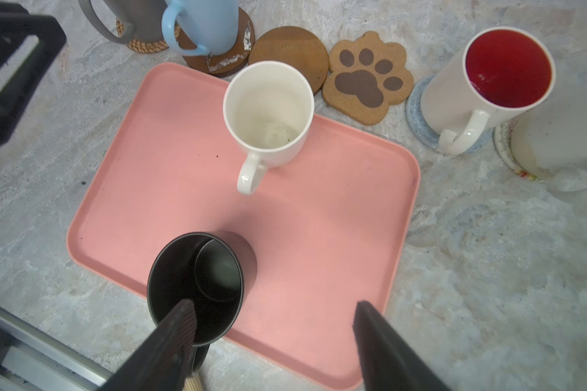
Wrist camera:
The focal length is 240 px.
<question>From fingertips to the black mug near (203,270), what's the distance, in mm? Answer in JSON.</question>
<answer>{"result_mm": 212}</answer>
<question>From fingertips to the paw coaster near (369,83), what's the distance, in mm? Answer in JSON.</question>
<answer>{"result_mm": 308}</answer>
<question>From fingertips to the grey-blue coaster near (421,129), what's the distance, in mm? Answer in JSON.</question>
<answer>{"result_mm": 303}</answer>
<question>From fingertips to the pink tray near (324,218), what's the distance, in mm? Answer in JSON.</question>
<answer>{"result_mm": 208}</answer>
